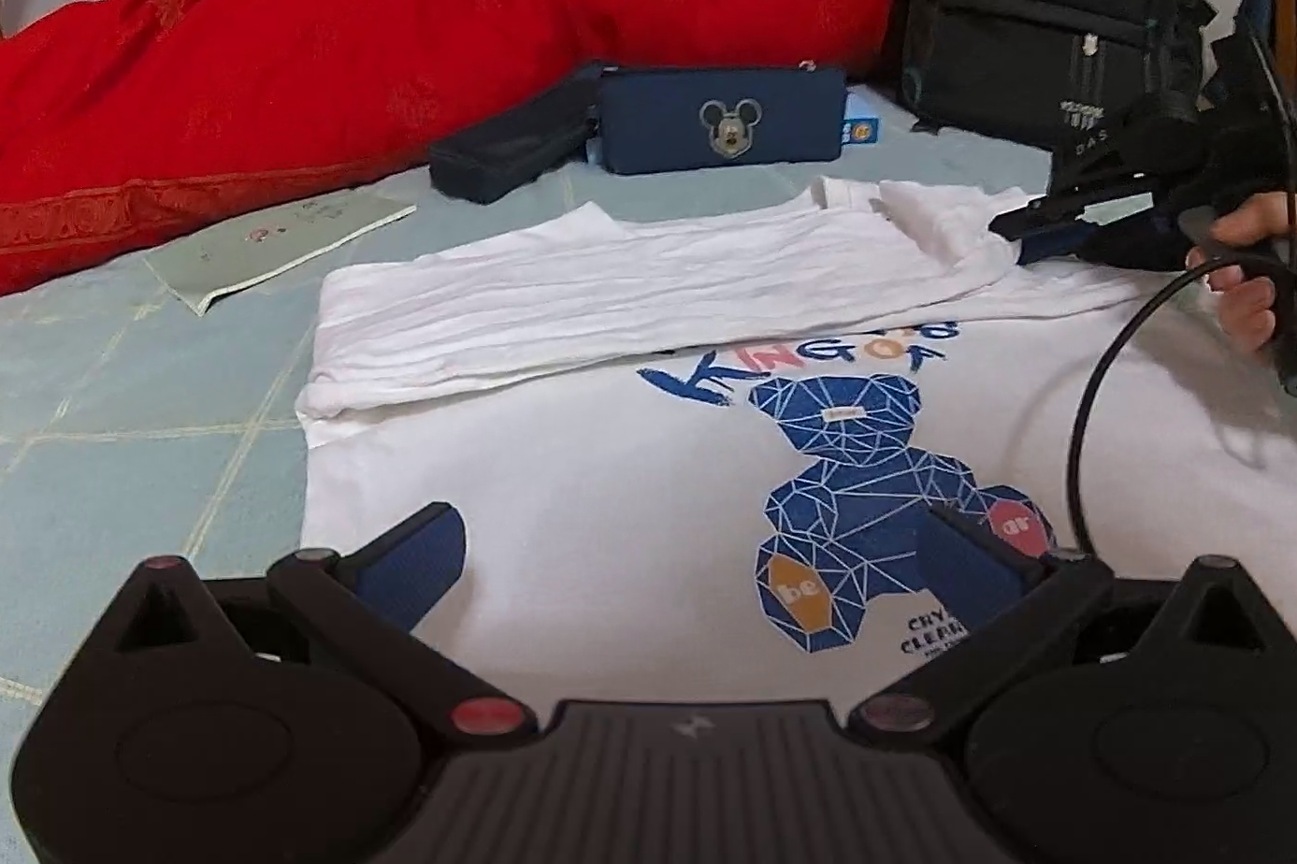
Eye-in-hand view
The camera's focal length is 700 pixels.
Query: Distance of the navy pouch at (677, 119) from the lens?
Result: approx. 51.7 centimeters
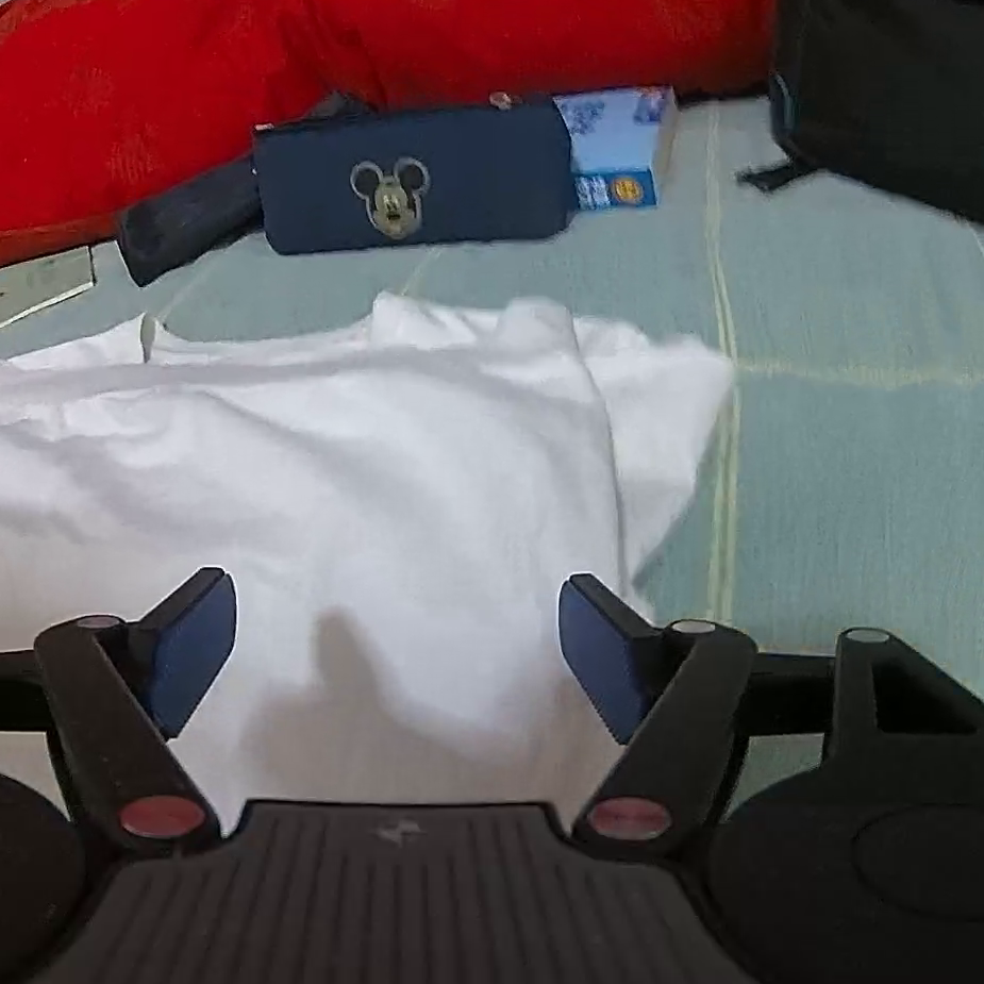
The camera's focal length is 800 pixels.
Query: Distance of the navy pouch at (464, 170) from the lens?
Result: approx. 42.8 centimeters
